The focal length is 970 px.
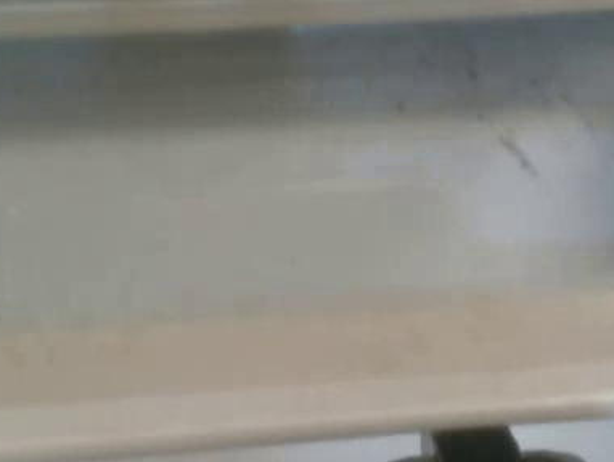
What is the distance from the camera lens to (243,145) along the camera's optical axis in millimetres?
357

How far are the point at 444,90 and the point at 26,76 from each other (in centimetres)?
15.5

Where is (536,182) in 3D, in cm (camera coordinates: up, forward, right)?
(1.8, 36.3, 8.4)

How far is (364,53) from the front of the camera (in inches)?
14.75

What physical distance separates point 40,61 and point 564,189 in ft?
0.650

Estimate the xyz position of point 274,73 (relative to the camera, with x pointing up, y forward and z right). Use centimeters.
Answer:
(5.9, 36.8, -1.2)

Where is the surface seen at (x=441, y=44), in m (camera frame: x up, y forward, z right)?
(0.071, 0.379, 0.051)

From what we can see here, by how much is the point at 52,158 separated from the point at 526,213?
0.565ft

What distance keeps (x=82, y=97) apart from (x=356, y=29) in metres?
0.106

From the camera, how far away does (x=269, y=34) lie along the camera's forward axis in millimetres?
372

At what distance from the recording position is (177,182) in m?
0.349

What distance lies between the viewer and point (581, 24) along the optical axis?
387 millimetres

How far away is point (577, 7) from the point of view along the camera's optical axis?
0.386 meters

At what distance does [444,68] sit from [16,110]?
160 mm

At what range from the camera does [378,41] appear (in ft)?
1.238

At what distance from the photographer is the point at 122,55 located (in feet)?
1.196

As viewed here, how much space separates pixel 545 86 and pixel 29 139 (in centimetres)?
19.3

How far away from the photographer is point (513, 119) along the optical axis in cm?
37.1
